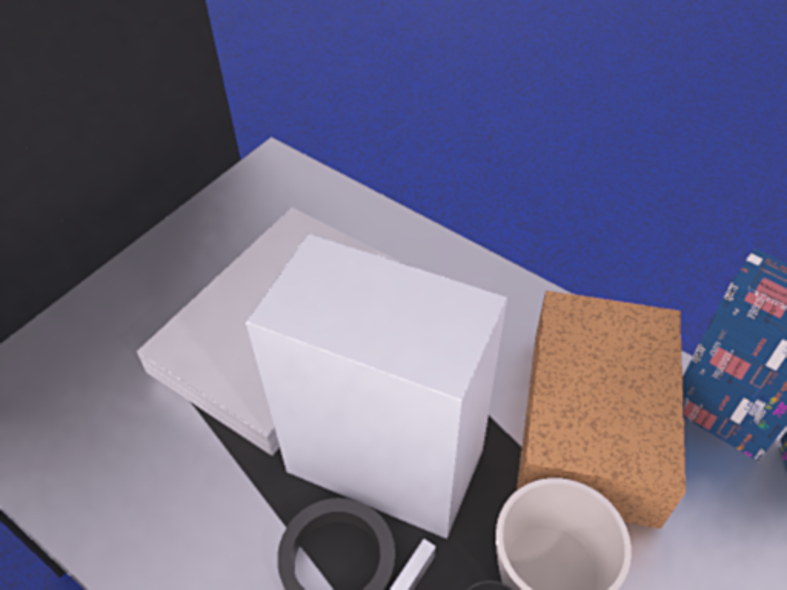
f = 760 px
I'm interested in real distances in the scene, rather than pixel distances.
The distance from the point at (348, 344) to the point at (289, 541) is 22.9 centimetres.
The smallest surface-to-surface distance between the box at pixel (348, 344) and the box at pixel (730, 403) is 19.3 centimetres.
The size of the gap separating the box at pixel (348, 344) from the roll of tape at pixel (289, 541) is 0.9 centimetres.
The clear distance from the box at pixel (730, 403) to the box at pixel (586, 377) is 0.6 centimetres.
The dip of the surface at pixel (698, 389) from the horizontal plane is 90 degrees.
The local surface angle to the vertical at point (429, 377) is 90 degrees.
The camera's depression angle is 51 degrees.
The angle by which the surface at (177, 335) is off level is 0 degrees.
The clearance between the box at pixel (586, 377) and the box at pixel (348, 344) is 3.7 centimetres.
